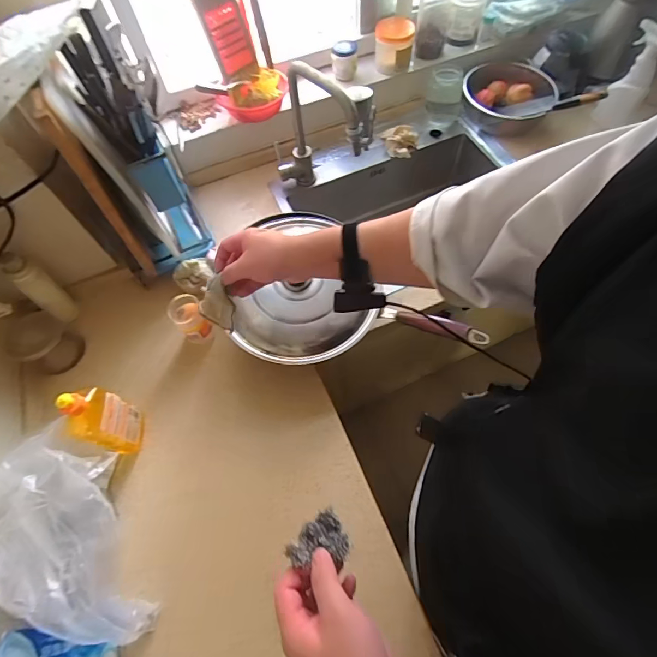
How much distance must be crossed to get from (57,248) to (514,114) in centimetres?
115.1

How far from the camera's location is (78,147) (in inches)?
23.23

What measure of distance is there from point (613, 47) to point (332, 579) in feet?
4.753

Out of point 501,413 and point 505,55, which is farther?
point 505,55

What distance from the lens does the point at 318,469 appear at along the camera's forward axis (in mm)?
748

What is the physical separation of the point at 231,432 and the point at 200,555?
0.197m

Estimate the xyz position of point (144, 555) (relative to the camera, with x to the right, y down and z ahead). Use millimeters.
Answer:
(-299, 366, 698)

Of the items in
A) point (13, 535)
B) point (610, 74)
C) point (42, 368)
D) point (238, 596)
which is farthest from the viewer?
point (610, 74)

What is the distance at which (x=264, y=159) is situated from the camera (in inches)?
42.63

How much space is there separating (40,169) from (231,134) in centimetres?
46.5

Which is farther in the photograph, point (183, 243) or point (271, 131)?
point (271, 131)

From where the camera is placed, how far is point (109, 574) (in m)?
0.625

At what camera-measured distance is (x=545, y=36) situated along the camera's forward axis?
3.571 feet

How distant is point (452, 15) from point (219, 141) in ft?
2.393

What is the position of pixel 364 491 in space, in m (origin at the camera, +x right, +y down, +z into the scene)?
(0.064, 0.279, 0.728)

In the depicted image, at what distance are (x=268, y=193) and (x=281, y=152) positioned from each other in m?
0.119

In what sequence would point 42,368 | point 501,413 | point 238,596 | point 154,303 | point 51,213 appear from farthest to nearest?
point 154,303, point 42,368, point 51,213, point 238,596, point 501,413

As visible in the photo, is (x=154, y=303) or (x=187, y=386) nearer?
(x=187, y=386)

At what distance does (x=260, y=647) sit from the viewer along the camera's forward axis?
65.1 centimetres

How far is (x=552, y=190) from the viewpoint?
1.097ft

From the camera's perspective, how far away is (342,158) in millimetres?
1101

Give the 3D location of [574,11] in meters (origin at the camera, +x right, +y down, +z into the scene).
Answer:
(0.727, -0.941, 1.114)

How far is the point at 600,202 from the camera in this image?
0.305m
